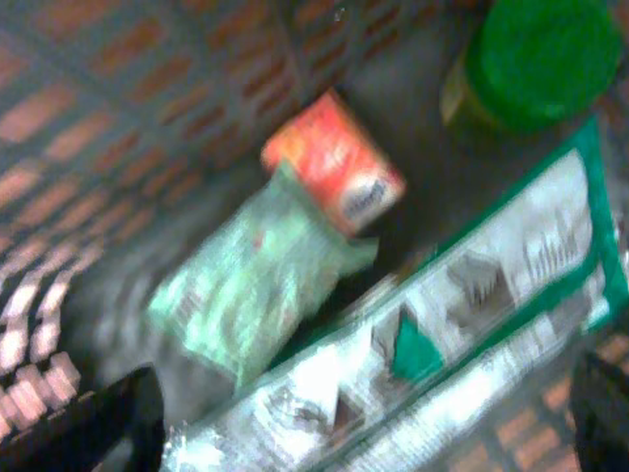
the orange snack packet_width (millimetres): 48
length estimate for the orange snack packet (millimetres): 75
